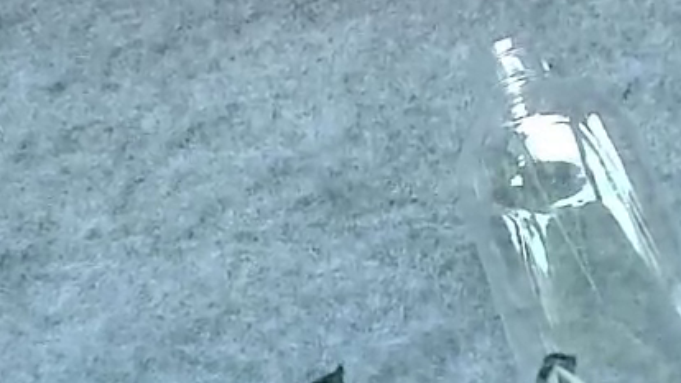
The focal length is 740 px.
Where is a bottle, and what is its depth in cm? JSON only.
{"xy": [592, 283], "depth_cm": 18.0}
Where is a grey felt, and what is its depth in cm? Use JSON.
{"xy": [155, 130], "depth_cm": 20.0}
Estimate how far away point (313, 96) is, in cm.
20.2
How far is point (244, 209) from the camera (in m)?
0.190
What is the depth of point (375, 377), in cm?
17.3
